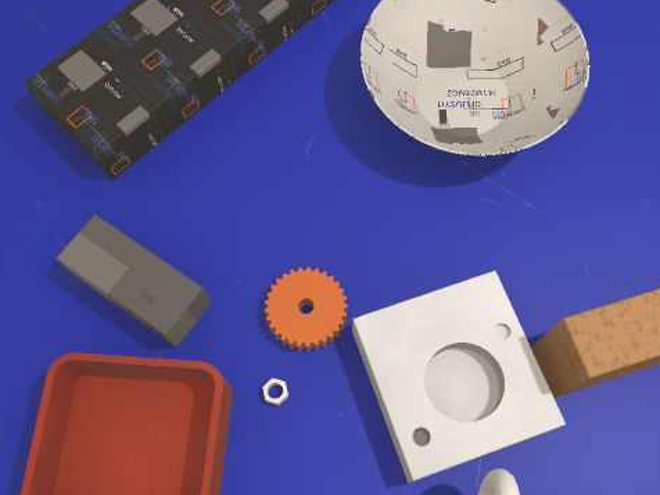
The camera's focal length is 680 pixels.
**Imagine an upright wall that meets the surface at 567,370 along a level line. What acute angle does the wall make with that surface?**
0°.

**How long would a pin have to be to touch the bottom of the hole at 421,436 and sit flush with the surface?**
1.5 cm.

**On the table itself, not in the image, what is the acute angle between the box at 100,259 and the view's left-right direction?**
35°.

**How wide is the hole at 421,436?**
1.0 cm.

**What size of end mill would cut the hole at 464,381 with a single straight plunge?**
4.3 cm.

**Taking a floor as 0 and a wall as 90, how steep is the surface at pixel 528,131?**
48°.

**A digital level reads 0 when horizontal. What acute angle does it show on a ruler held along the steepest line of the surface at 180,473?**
0°.

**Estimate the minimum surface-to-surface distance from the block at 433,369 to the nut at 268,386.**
4.6 cm.

